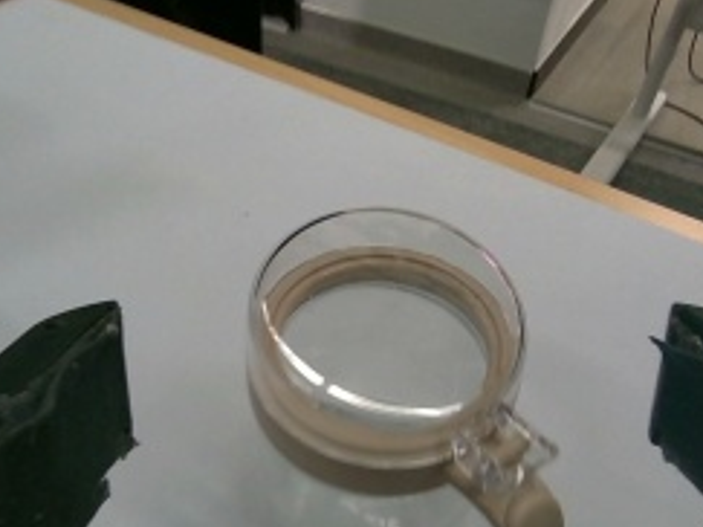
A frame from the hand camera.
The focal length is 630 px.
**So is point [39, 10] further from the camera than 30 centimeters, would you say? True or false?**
true

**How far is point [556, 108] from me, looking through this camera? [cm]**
167.9 centimeters

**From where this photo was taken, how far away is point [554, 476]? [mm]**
255 millimeters

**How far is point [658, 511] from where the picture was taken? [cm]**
24.6 centimeters

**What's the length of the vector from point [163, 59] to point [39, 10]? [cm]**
13.8 centimeters

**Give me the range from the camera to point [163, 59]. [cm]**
48.2 centimeters

